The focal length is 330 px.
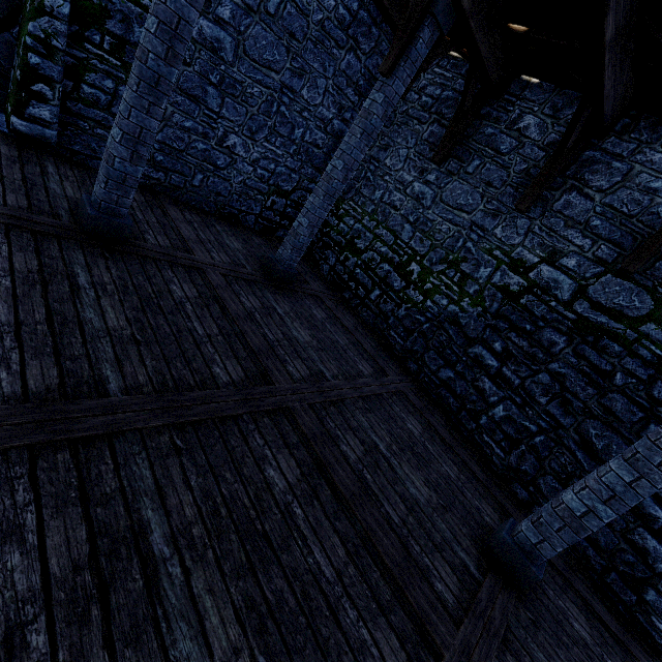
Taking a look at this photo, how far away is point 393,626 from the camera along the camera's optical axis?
271 centimetres

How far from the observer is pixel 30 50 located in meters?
4.79

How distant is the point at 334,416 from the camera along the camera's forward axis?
4.52 metres

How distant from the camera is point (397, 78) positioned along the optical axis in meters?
5.50

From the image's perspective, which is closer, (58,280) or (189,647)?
(189,647)

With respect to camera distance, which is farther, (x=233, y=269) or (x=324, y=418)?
(x=233, y=269)

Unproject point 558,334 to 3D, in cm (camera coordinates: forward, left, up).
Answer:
(589, -404, -6)

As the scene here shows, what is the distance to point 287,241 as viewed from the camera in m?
6.84

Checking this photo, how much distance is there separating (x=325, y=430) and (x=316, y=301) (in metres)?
3.95

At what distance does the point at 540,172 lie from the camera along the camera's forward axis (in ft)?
19.2

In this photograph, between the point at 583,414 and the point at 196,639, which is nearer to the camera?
the point at 196,639

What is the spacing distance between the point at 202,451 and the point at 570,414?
573 centimetres

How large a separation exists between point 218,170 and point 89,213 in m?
4.03

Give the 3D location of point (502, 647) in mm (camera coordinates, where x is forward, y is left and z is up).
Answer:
(3156, -1632, -3013)

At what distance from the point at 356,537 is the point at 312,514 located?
0.50 metres

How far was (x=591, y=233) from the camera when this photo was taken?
18.9ft

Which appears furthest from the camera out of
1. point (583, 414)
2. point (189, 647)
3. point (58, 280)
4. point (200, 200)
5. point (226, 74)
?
point (200, 200)

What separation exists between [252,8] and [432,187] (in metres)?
4.85

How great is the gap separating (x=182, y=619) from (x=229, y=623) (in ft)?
0.98

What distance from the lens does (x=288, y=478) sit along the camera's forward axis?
3268 mm

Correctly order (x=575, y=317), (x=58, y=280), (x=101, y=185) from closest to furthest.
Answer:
(x=58, y=280) < (x=101, y=185) < (x=575, y=317)

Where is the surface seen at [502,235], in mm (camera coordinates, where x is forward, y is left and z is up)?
(6660, -3445, 1925)

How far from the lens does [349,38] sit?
7293 millimetres
